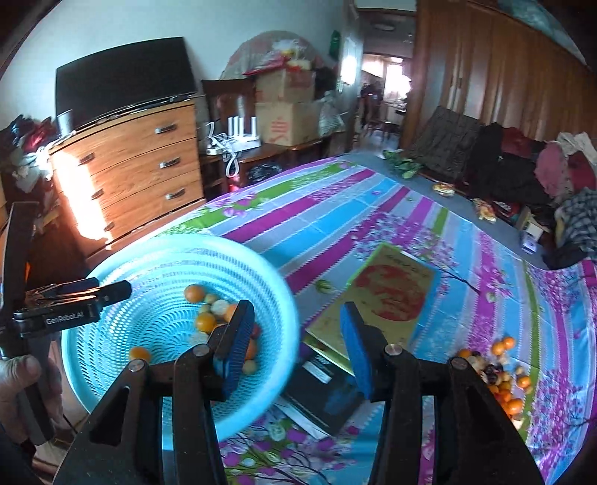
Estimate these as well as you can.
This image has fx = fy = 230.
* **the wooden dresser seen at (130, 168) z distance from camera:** 81.7 cm
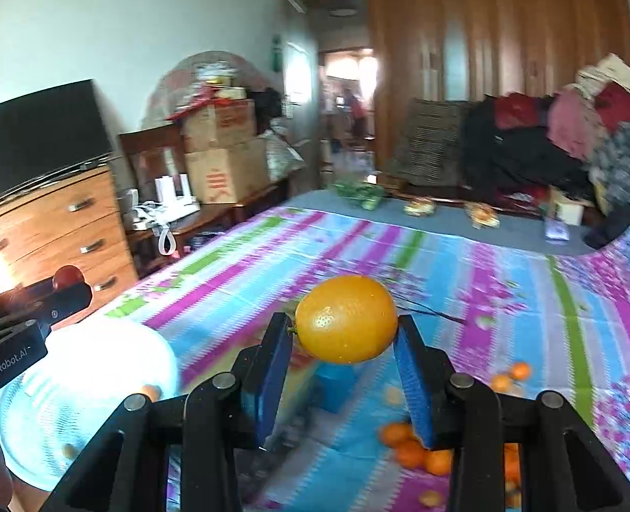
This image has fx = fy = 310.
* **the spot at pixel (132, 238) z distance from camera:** 130.7 cm
